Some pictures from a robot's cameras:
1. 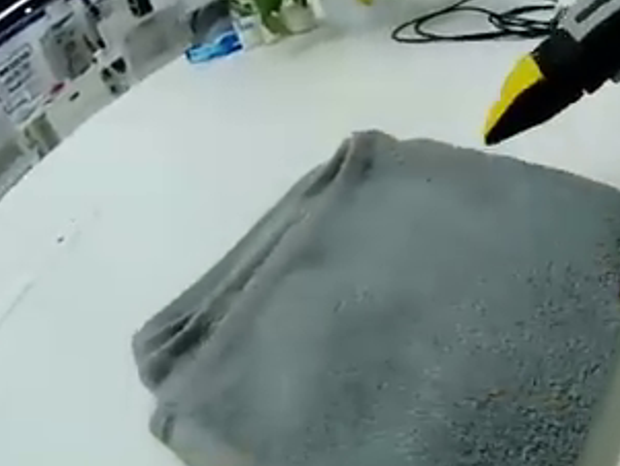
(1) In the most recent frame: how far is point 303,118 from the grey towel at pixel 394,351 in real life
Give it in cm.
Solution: 30.6
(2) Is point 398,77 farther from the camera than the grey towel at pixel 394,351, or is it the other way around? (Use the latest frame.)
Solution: point 398,77
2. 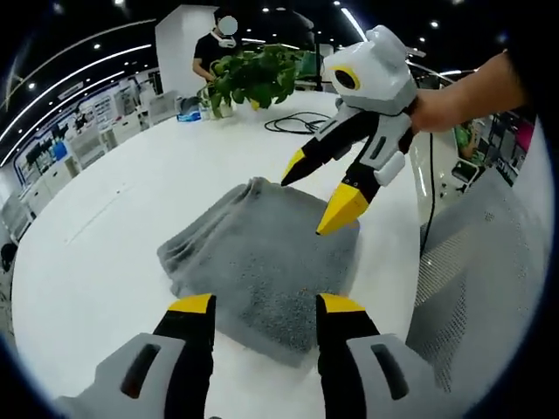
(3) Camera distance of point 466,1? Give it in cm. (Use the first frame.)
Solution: 63.9
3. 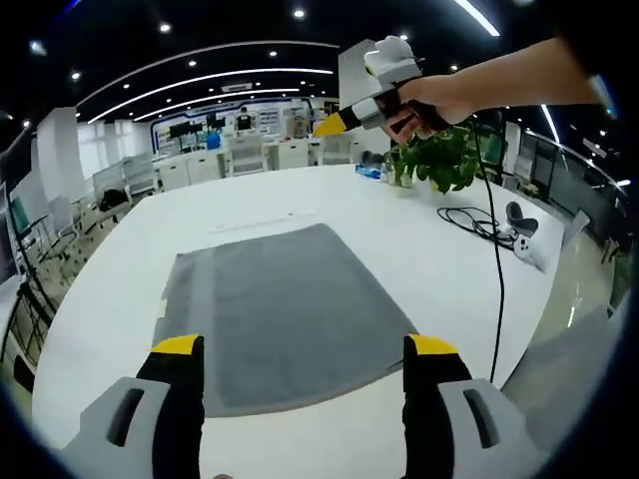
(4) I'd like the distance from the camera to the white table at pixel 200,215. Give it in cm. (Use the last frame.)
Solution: 60.8
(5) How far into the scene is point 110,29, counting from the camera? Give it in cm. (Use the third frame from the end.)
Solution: 279.9
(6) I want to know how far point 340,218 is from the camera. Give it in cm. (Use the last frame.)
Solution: 56.6
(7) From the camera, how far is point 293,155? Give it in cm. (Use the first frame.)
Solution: 35.4
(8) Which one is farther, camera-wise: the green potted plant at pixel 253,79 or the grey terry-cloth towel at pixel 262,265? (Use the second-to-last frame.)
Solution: green potted plant
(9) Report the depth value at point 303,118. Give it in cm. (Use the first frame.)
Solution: 40.8
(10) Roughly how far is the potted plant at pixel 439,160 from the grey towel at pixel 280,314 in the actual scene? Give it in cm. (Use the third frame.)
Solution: 67.9
